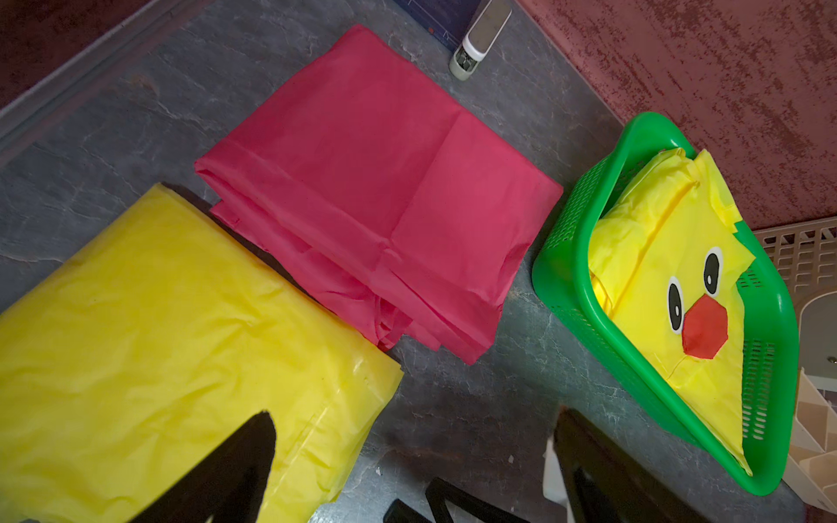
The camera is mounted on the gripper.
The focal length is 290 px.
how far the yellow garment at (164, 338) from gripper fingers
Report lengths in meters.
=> 0.198 m.
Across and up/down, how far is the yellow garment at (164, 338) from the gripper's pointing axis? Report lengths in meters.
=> Left 0.169 m, then down 0.046 m.
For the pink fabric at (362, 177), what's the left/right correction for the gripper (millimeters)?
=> Left 43 mm.
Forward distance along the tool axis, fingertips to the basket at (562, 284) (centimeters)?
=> 18.9 cm.
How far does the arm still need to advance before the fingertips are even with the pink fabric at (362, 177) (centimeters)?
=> 17.6 cm.
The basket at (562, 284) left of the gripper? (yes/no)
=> No.
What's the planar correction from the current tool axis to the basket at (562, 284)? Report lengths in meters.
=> Right 0.147 m, then down 0.066 m.
